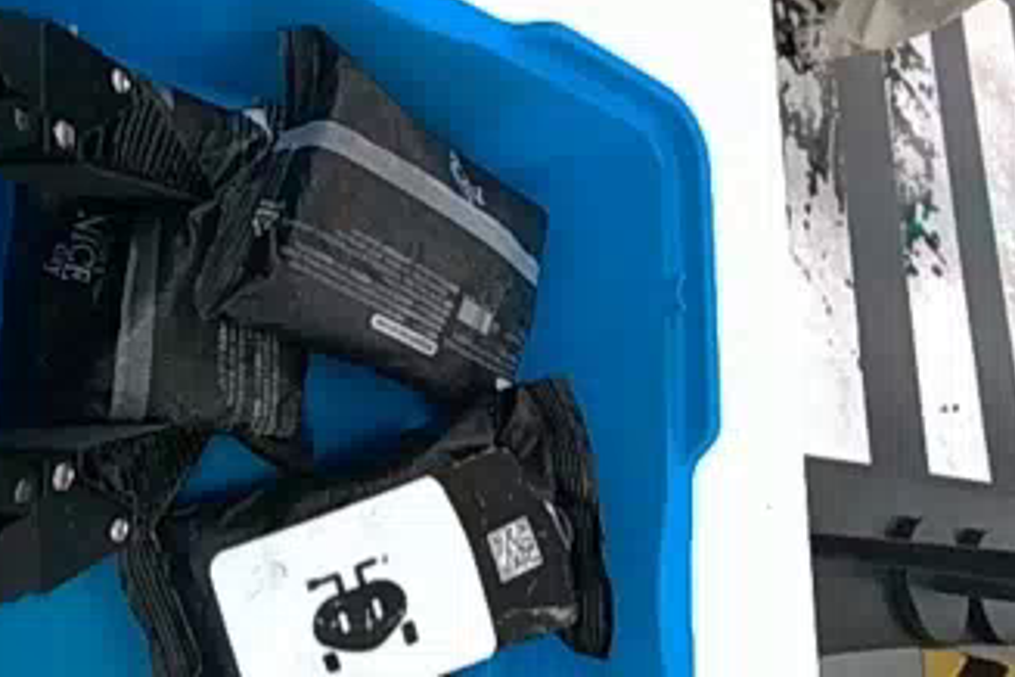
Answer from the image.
> Suppose the image is a map with north at the bottom. Is the black packet seen at (374, 256) north of the labelled packet seen at (113, 358)?
no
> In a mirrored, selfie-style preview of this shot, which way from the black packet seen at (374, 256) is the labelled packet seen at (113, 358): right or left?
right
> To avoid crossing, the arm entering from the image's right edge should take which object, the black packet seen at (374, 256) or the labelled packet seen at (113, 358)?
the black packet
